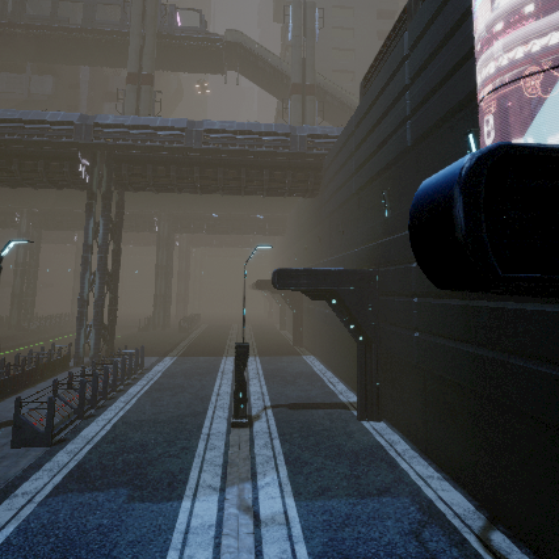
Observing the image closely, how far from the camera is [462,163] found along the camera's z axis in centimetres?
196

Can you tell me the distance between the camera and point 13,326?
4243cm

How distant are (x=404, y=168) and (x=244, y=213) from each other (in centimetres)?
3214

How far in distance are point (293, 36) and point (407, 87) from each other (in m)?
28.6

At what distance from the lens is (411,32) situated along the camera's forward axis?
36.5 feet

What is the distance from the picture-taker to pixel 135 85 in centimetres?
3384

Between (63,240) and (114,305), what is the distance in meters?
36.9

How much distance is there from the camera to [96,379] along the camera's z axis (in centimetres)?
1552

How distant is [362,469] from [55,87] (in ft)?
163

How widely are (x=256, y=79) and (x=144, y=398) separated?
112 ft

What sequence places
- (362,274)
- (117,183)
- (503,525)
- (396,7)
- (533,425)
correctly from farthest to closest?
(396,7) > (117,183) > (362,274) > (503,525) > (533,425)

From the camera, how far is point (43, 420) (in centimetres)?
1269

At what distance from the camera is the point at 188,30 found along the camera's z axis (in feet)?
120

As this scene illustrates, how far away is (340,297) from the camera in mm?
14153

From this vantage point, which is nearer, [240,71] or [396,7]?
[240,71]

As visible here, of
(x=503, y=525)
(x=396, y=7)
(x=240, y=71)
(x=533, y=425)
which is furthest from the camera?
(x=396, y=7)

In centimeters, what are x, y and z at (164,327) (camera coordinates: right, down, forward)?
(-1148, 452, 4342)

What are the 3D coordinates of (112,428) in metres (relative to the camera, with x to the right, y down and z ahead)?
(-5.06, 4.41, 13.56)

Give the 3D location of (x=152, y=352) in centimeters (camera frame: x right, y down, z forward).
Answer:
(-841, 465, 2906)

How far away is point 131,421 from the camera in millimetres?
14206

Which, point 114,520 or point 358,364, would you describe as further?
point 358,364

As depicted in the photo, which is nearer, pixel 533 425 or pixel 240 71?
pixel 533 425

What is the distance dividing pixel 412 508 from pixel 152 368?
17.4 meters
